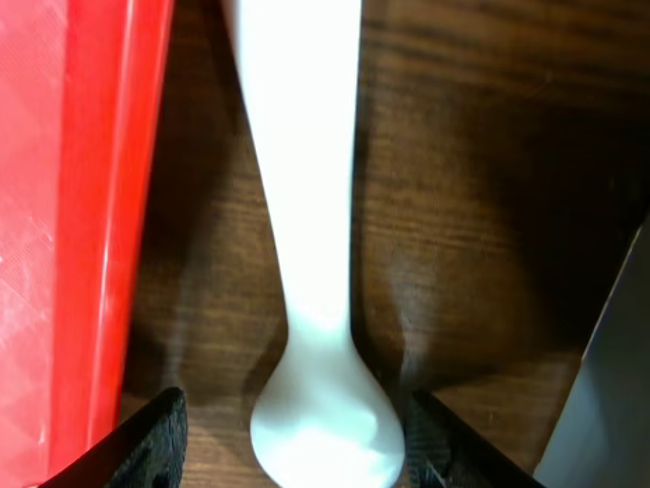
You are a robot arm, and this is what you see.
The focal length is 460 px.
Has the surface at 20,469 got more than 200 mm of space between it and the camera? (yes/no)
no
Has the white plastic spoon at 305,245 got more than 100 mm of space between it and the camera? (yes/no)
no
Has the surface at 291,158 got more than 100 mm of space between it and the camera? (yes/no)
no
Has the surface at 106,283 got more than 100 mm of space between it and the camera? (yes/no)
no
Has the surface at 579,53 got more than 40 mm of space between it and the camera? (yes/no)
yes
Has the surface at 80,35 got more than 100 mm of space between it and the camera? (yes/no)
no
